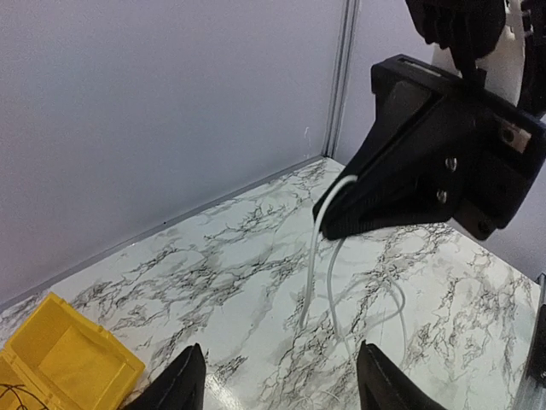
What's the distance to the spot at pixel [499, 176] from the camera position?
1: 15.8cm
2: 22.1cm
3: 11.2cm
4: 8.0cm
3: 11.2cm
Depth of the spot at pixel [413, 354] from the viewer?
1: 24.8cm
2: 37.5cm
2: 37.5cm
How far is the spot at pixel [505, 76] away from the spot at pixel [316, 84]?
1: 133.1cm
2: 257.2cm
3: 68.8cm
4: 35.6cm
3: 68.8cm
Is the spot at pixel [290, 208] located more distant from the camera compared to the spot at pixel [505, 76]?
1: No
2: Yes
2: Yes
Where along the depth axis is the spot at pixel [316, 84], counting from the camera?
1: 36.1cm
2: 71.7cm
2: 71.7cm
How far into the scene is the spot at pixel [205, 256], counting from the camera?
1: 34.2cm
2: 51.8cm
3: 22.6cm
2: 51.8cm
